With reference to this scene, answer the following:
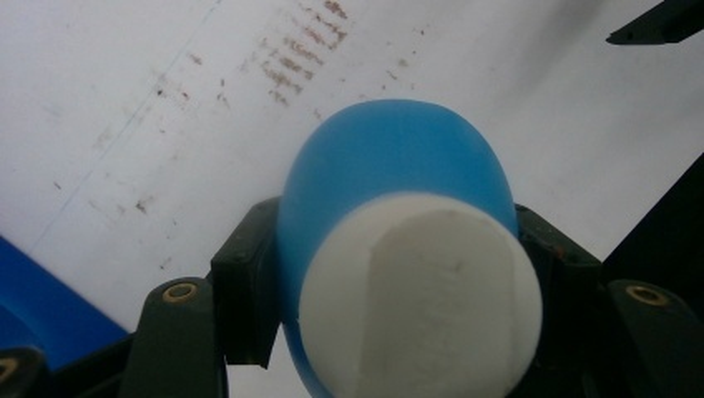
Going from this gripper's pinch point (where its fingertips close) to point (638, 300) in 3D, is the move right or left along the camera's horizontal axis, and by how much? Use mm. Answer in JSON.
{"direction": "right", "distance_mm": 43}

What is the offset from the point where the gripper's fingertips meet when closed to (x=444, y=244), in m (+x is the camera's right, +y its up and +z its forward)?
(0.005, 0.000, -0.055)

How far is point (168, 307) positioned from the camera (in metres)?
0.064

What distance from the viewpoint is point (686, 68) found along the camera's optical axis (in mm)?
225

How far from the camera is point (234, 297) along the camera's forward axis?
0.071 meters

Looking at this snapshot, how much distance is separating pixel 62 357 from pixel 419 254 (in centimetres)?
23.6

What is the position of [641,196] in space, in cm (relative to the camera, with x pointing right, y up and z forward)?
(18.8, 0.2, 23.2)

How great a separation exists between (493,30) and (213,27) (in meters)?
0.177

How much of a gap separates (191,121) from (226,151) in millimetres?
30

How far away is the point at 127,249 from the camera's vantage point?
0.790 feet

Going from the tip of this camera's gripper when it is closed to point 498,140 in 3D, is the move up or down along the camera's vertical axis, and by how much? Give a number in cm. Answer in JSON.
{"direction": "up", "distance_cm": 4.6}

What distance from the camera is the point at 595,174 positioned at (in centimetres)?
23.1

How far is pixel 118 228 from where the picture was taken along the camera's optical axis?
0.240 meters

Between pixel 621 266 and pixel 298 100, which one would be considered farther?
pixel 621 266

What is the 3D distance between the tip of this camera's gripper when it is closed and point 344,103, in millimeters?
136

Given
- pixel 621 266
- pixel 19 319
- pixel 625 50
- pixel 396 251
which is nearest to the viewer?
pixel 396 251

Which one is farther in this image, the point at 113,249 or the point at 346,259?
the point at 113,249

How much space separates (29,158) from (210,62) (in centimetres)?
13.8

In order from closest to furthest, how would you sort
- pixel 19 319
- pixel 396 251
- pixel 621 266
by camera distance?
pixel 396 251, pixel 19 319, pixel 621 266

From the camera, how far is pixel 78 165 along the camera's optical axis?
23.7 cm

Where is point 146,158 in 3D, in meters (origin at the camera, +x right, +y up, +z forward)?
(-0.135, 0.027, 0.235)

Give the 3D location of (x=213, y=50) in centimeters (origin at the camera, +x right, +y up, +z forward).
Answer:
(-8.9, 9.5, 22.9)

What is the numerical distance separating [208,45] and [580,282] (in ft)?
0.781

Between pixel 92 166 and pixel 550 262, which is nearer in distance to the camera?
pixel 550 262

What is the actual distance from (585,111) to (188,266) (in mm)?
278

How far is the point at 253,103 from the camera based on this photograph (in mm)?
231

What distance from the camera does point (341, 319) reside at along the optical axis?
0.195 feet
